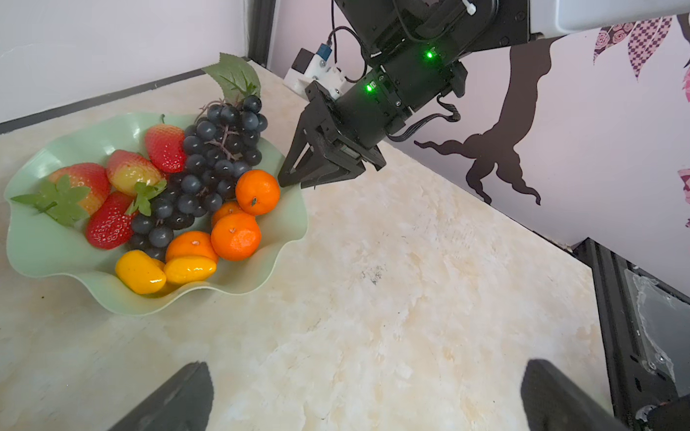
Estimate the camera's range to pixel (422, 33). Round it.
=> 26 cm
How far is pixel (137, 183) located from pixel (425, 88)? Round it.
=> 26 cm
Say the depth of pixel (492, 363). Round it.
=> 35 cm
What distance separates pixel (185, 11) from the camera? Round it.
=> 53 cm
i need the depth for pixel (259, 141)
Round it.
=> 37 cm
